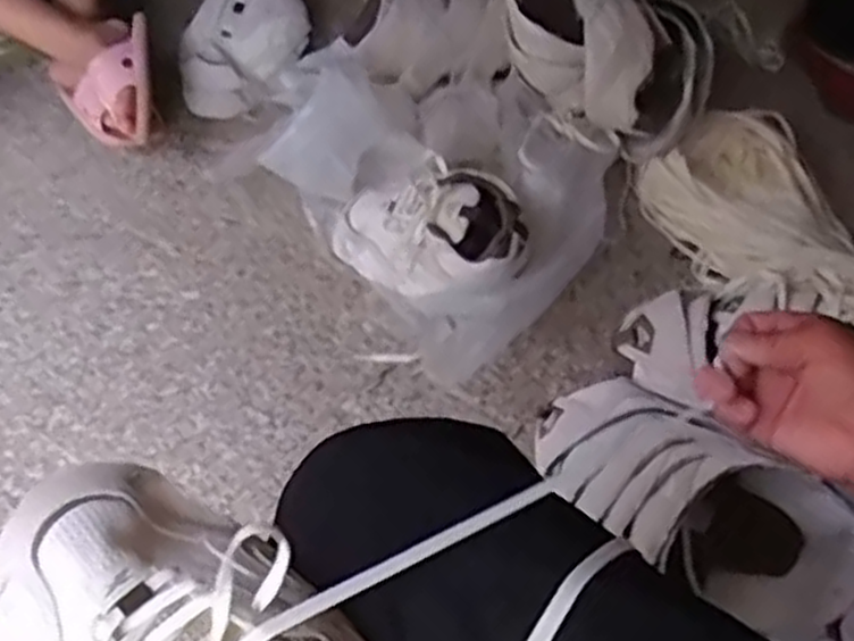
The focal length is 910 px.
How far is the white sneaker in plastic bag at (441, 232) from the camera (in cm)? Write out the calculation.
Opposite edges: (331, 231), (528, 232)
Actual size ≈ 22.7 cm
Apparent size = sqrt((528 - 331)^2 + (232 - 231)^2) = 197 px
Depth = focal length * actual size / apparent size = 910 * 22.7 / 197 = 104.9 cm
